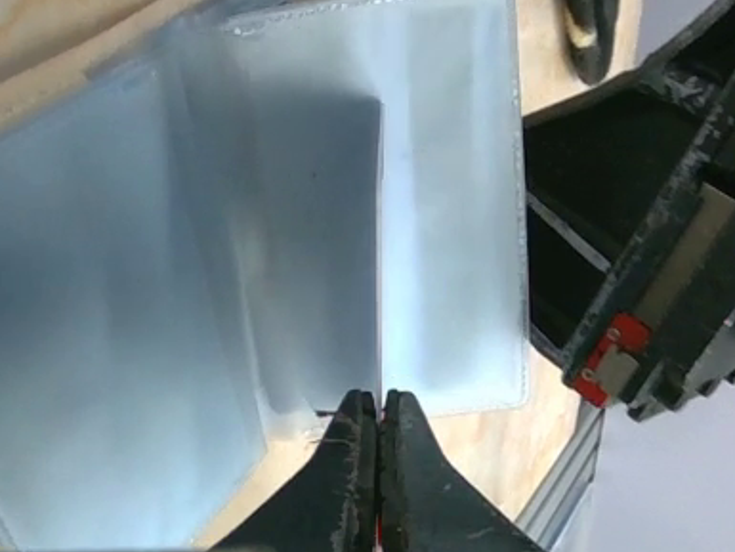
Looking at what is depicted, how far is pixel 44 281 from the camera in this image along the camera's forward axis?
13.4cm

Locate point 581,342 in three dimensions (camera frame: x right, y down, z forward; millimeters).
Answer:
(44, 14, 169)

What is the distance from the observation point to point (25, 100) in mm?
124

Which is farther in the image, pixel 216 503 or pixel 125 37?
pixel 216 503

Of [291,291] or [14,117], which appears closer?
[14,117]

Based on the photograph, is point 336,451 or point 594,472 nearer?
point 336,451

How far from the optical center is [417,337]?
0.584ft

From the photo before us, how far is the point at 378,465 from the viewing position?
11.0 centimetres

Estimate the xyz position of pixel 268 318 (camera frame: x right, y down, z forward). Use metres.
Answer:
(-0.021, 0.009, 0.174)

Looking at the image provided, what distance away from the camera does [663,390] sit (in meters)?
0.163

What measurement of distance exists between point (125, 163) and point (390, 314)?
6.2 centimetres

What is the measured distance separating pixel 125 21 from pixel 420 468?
0.088 metres

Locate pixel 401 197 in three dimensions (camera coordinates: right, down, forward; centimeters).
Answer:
(0.7, -1.6, 16.7)

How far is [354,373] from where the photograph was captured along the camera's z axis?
172mm

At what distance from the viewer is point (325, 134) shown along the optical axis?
0.529 feet

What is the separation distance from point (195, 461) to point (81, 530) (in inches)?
1.28

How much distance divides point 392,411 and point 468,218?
54 mm

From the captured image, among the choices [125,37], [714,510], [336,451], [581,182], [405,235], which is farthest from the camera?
[714,510]

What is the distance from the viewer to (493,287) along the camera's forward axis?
0.178 m

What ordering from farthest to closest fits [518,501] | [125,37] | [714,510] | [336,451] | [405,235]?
[714,510], [518,501], [405,235], [125,37], [336,451]

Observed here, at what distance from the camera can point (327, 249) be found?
0.167 metres

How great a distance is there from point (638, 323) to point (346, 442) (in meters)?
0.072

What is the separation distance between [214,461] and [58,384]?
0.054 m
